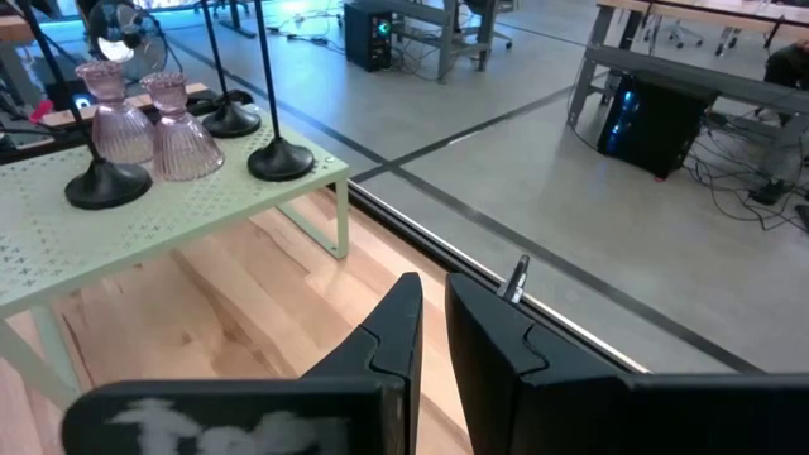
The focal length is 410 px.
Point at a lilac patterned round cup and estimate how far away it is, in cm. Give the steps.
Location: (190, 157)
Edges: (174, 72), (191, 178)
Size in pixels = √((191 − 174)² + (178 − 72)²) = 107 px
Actual size ≈ 9.9 cm
Depth = focal length × actual size ÷ size in pixels = 410 × 9.9 ÷ 107 = 37.9 cm
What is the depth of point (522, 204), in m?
2.116
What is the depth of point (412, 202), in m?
2.079
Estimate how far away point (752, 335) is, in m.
1.528
